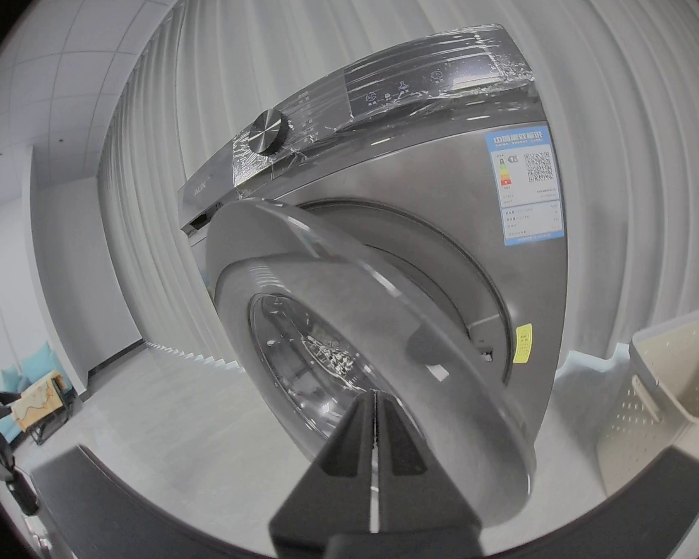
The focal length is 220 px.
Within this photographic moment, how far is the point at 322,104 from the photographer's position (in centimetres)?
19.9

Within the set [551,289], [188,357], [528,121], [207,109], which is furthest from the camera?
[188,357]

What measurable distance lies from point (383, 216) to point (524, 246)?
15.0 centimetres

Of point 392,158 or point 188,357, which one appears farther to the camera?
point 188,357

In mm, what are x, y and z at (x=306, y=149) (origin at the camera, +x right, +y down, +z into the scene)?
(-51, -146, 219)

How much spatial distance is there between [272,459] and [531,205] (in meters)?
0.960

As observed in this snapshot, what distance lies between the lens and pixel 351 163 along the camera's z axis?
21.1cm

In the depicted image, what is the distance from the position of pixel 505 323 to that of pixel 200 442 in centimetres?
122.6

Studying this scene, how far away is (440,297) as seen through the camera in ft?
0.767

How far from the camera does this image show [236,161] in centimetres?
26.8

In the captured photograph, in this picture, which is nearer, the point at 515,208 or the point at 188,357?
the point at 515,208

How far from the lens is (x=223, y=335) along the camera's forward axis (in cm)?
130.0

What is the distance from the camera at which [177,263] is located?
4.108ft

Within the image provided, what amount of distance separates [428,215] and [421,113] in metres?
0.101

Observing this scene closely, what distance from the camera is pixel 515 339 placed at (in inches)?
7.94

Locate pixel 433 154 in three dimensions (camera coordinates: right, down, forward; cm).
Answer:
(7.8, -11.9, 17.8)

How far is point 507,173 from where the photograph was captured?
156 millimetres

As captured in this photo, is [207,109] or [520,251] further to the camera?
[207,109]

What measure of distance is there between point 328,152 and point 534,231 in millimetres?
228

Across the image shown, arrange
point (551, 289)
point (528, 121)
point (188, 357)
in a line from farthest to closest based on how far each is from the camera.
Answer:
point (188, 357) → point (551, 289) → point (528, 121)

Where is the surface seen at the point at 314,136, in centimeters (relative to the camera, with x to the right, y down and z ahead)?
(-4.1, -15.6, 20.9)

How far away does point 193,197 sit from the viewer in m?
0.334

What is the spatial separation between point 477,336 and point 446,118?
24.0cm
